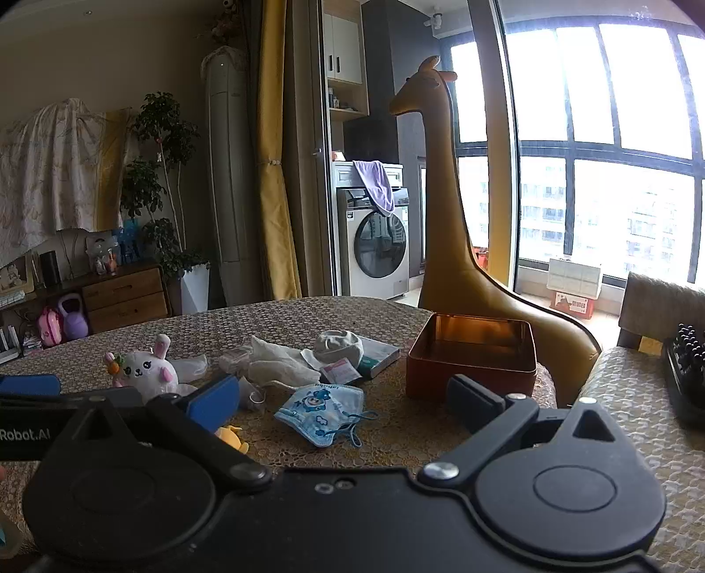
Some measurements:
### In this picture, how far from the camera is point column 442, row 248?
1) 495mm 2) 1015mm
2

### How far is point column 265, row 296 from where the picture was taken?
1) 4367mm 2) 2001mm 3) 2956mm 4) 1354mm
2

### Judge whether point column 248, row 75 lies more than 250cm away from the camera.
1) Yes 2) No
2

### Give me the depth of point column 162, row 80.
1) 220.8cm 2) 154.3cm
2

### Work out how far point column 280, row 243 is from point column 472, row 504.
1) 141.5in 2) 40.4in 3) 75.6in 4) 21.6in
3

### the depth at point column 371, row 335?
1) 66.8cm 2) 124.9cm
1

